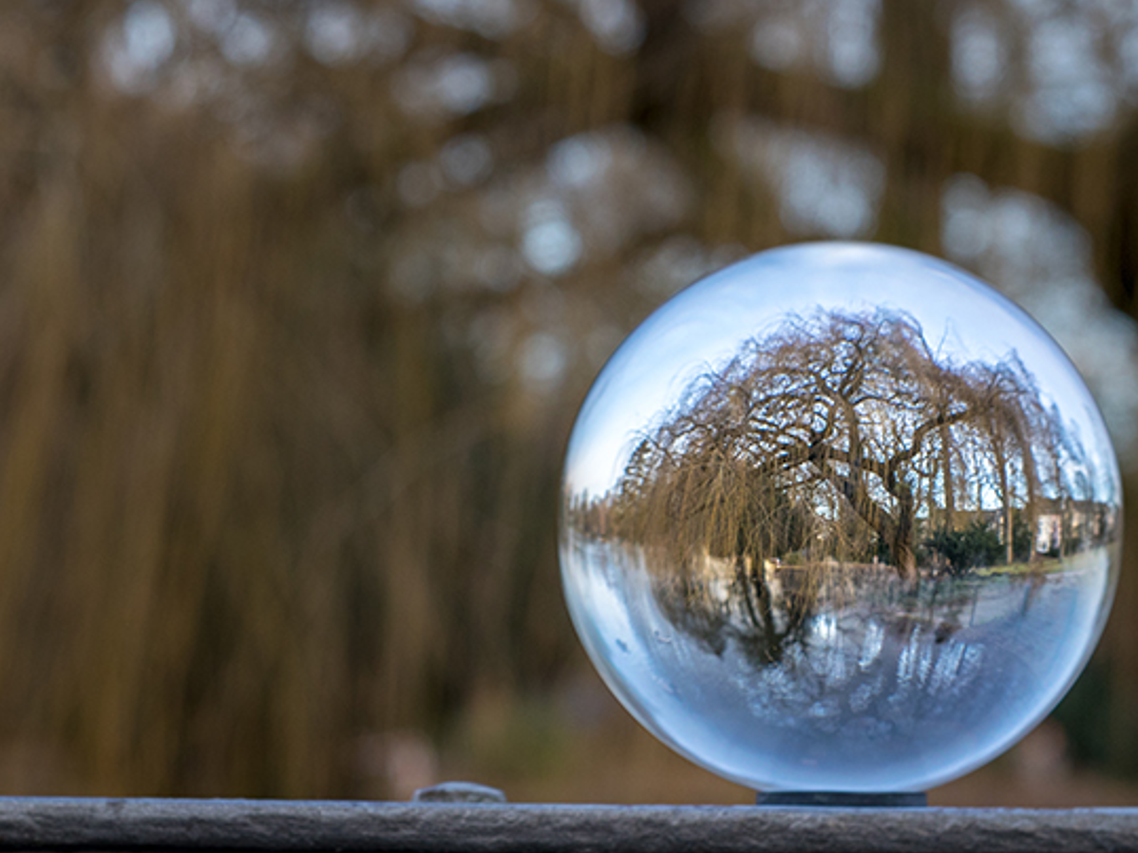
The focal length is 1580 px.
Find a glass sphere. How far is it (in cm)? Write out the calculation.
Location: (839, 522)
Endpoints: (564, 518), (1122, 522)
Size in the image = sqrt((1122 - 564)^2 + (522 - 518)^2) = 558 px
Actual size ≈ 8.0 cm
Distance from the camera = focal length * actual size / size in the image = 1580 * 8.0 / 558 = 22.7 cm
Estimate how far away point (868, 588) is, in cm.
22.1
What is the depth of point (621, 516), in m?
0.230
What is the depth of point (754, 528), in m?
0.222
